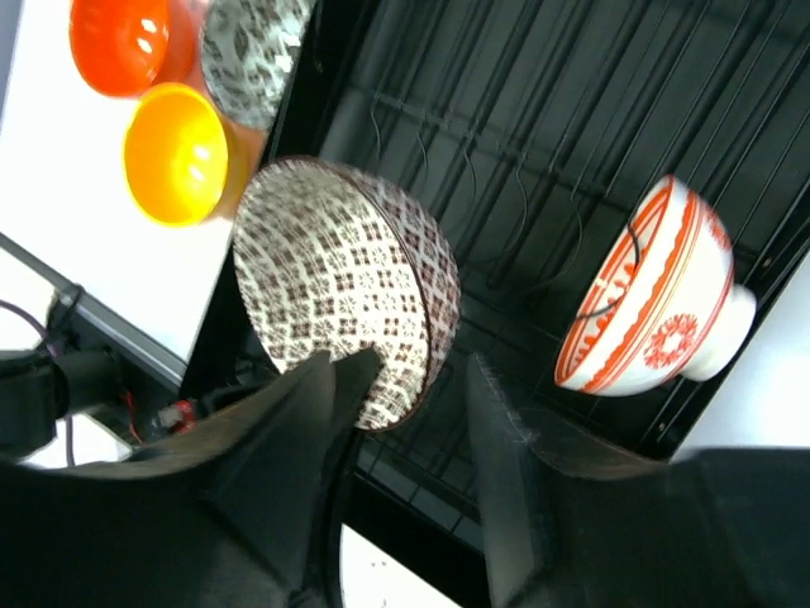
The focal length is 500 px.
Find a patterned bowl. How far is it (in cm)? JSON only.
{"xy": [347, 269], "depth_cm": 24.2}
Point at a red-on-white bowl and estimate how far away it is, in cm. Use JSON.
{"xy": [679, 319], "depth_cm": 19.9}
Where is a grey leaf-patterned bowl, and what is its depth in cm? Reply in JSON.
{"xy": [251, 38], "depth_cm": 39.4}
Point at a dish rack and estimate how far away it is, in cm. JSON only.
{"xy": [527, 117], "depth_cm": 32.2}
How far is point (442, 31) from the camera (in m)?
0.332
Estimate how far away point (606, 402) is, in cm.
32.5
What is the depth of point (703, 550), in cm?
3.2
